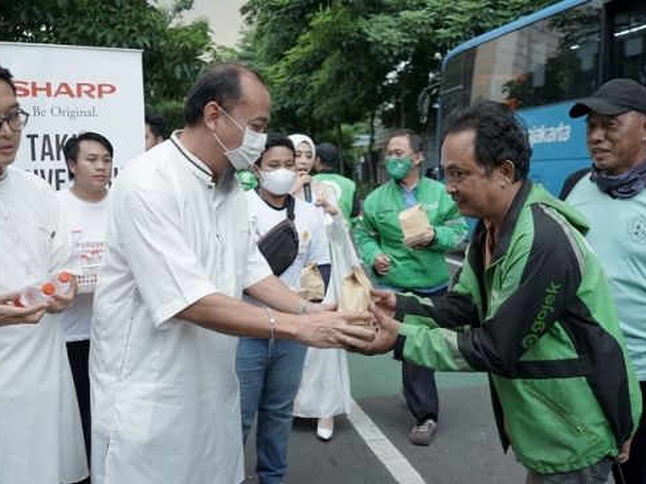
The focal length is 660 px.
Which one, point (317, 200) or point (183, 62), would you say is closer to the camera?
point (317, 200)

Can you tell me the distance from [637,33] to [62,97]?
660cm

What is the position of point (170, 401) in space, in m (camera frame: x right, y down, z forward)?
(-0.46, 0.48, 1.96)

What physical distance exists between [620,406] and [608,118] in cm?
105

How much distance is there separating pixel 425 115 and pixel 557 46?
22.1 feet

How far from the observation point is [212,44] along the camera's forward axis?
6.88 m

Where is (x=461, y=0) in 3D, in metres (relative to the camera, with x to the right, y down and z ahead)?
(3.09, -5.41, 15.08)

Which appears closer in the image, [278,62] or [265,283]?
[265,283]

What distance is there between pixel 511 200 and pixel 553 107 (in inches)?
304

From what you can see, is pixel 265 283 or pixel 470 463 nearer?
pixel 265 283

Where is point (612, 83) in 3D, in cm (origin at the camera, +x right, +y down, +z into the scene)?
(105, -58, 249)

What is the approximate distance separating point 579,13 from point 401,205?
5.82 metres

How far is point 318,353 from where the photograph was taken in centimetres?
429

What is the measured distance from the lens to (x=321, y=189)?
165 inches

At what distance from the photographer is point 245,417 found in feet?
10.5

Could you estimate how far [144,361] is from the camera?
6.39 ft

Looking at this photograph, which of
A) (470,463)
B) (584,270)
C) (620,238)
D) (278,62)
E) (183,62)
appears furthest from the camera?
(278,62)

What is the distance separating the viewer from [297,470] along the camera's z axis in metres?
3.75

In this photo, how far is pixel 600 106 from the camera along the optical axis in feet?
7.89

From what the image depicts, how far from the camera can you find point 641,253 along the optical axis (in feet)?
7.78

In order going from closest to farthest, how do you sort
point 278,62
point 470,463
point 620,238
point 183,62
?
point 620,238 → point 470,463 → point 183,62 → point 278,62

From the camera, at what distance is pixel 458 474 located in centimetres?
366

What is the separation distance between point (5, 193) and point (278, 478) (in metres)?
1.97
